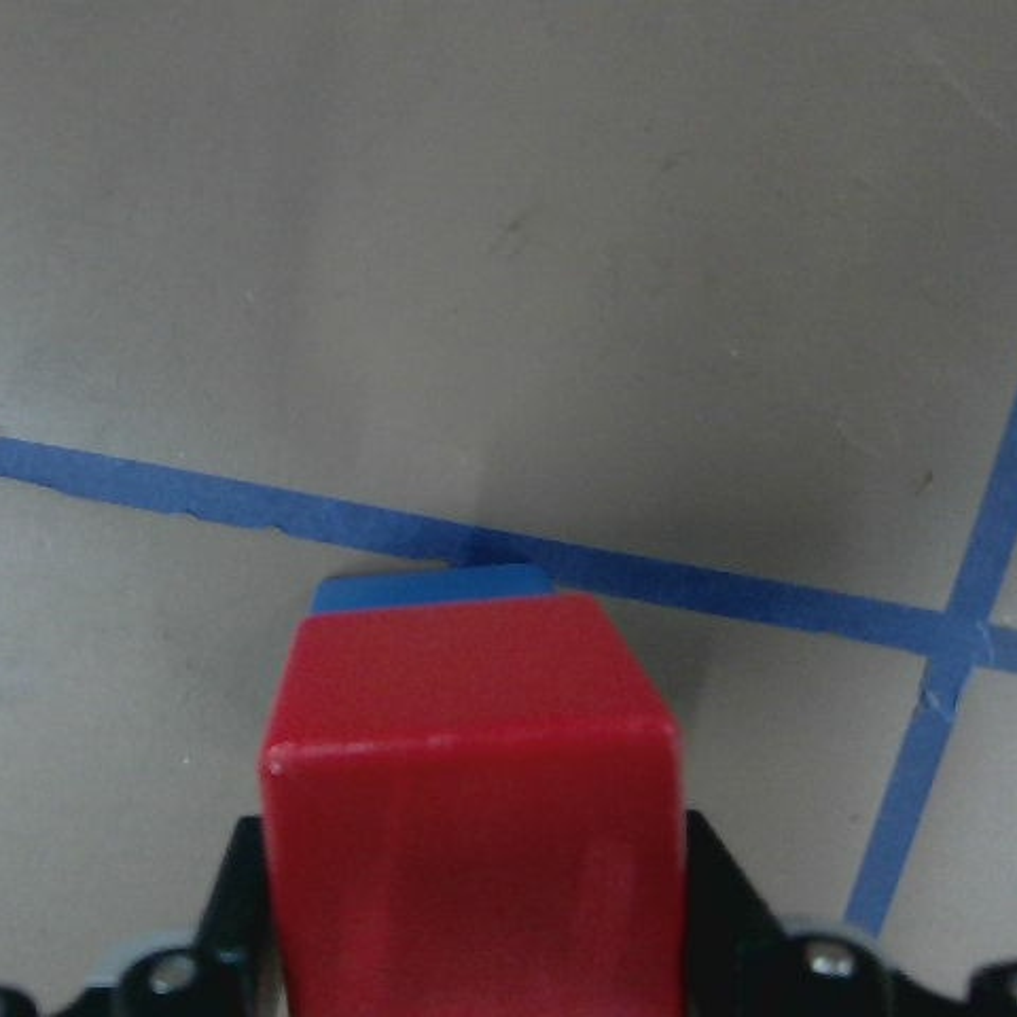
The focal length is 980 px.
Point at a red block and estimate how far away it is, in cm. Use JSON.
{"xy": [471, 784], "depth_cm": 12.4}
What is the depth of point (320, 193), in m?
0.194
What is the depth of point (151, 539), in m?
0.209
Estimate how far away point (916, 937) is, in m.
0.232
